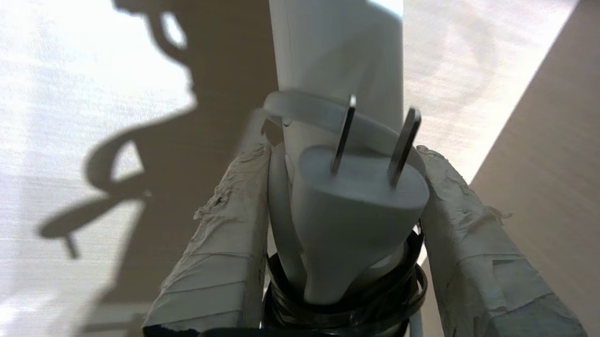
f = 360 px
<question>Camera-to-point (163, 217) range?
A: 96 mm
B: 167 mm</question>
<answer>B</answer>
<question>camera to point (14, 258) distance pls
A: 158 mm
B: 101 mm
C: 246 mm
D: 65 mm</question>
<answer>A</answer>
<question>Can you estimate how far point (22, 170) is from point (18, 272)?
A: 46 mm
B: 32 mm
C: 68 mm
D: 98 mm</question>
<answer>A</answer>
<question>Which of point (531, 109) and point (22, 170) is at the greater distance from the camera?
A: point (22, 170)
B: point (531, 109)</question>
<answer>B</answer>
